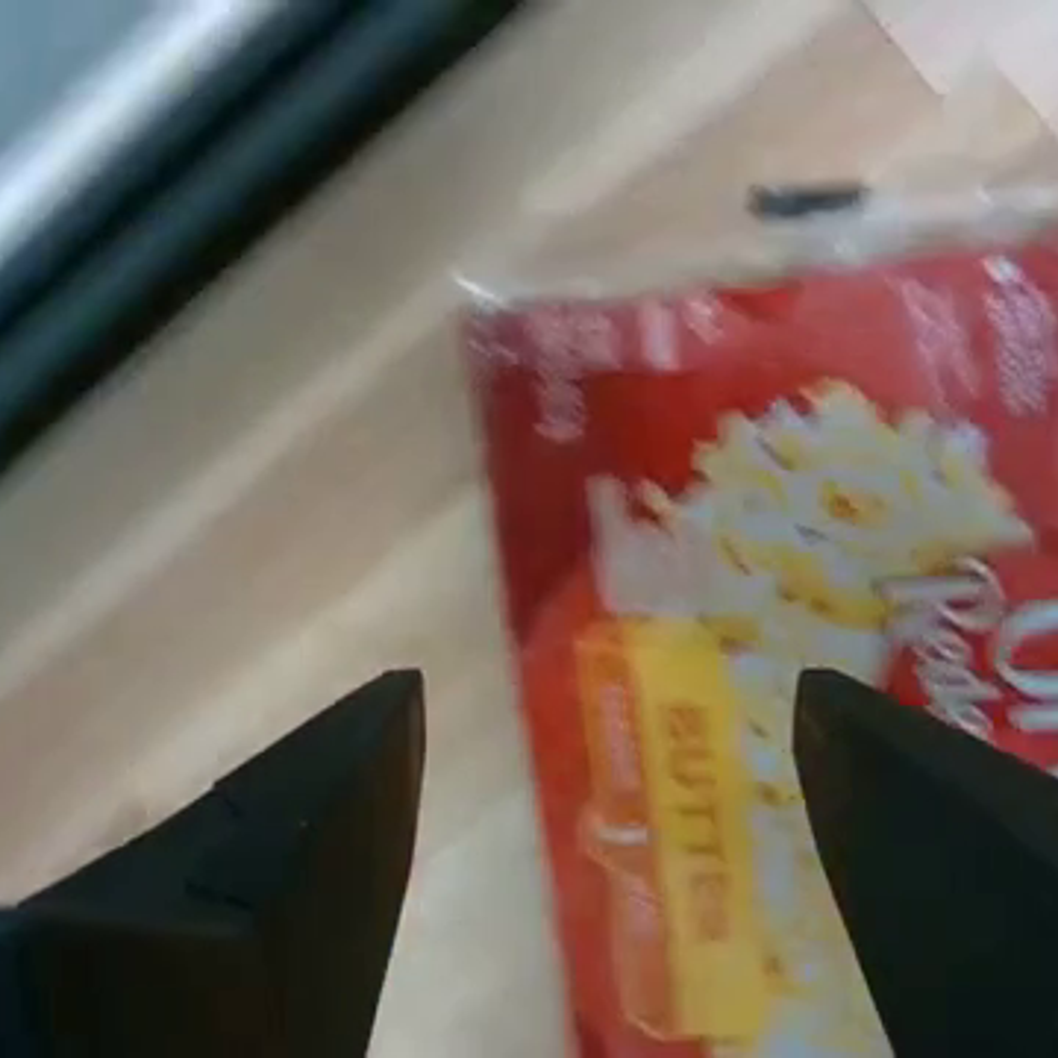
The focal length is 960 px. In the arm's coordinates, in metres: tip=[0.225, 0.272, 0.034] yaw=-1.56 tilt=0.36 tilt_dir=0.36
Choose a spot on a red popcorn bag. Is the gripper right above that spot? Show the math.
Red popcorn bag: at (847, 456)
Going straight down, the gripper lands at: (629, 663)
Gap right in the image ≈ 0.030 m
Gap up in the image ≈ 0.030 m
Image right, in the arm's axes = (cos(yaw), sin(yaw)) = (cos(-1.56), sin(-1.56)) = (0.011, -1.000)
Image up, in the arm's axes = (-sin(yaw), cos(yaw)) = (1.000, 0.011)
Move = gap right * image right + gap up * image up = 0.030 * (0.011, -1.000) + 0.030 * (1.000, 0.011) = (0.030, -0.030) m
Target = tip + move = (0.225, 0.272) + (0.030, -0.030) = (0.255, 0.242) m
Distance to move = sqrt(0.030^2 + (-0.030)^2) = 0.042 m
Lined up (within 0.02 m)? 0.042 >= 0.02, so no
